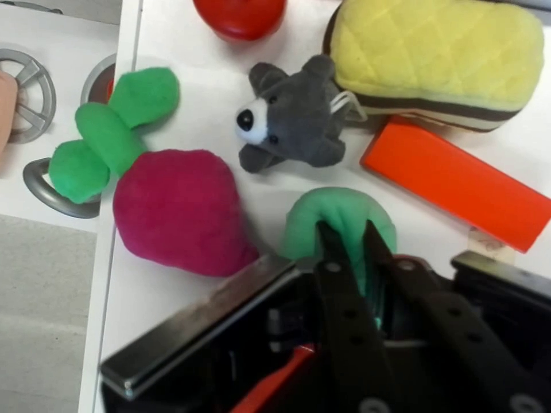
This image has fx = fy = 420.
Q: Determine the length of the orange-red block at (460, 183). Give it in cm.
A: Looks like 9.2 cm.
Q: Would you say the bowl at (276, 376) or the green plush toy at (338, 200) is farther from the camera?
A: The green plush toy lies farther out.
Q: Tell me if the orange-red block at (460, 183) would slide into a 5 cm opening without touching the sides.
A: yes
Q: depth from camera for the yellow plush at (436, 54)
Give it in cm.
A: Roughly 16.2 cm.
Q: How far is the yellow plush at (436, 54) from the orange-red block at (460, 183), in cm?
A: Somewhere around 6.9 cm.
